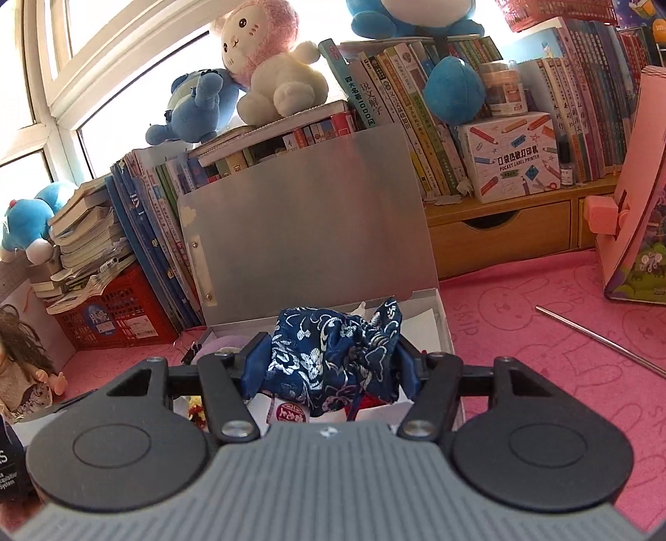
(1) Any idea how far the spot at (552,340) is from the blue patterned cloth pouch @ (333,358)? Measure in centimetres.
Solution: 24.3 centimetres
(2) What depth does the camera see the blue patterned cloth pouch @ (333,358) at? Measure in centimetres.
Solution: 11.8 centimetres
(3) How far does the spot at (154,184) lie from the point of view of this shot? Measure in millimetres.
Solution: 374 millimetres
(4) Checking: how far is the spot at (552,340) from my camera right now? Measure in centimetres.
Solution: 23.3 centimetres
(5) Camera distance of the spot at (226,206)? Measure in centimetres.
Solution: 37.7 centimetres
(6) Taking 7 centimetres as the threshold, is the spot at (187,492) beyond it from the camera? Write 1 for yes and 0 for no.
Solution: 0
